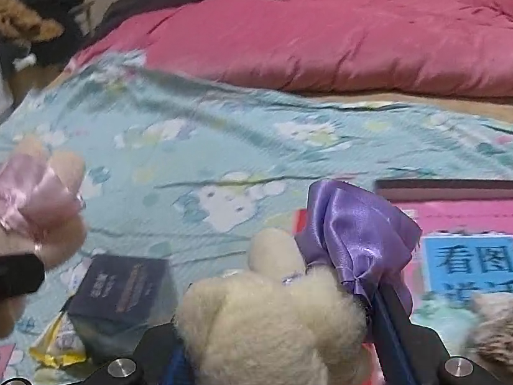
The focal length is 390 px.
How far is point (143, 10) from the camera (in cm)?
96.3
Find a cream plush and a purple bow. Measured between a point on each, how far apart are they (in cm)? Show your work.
Cream plush: at (272, 336), depth ~ 9.0 cm
Purple bow: at (355, 232), depth ~ 12.1 cm
Difference in the image plane ~ 3.4 cm
Depth difference = 12.1 - 9.0 = 3.1 cm
Straight-line distance = sqrt(difference in the image plane**2 + depth difference**2) = sqrt(3.4**2 + 3.1**2) = 4.6 cm
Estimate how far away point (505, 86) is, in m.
0.649
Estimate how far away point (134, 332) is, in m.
0.260
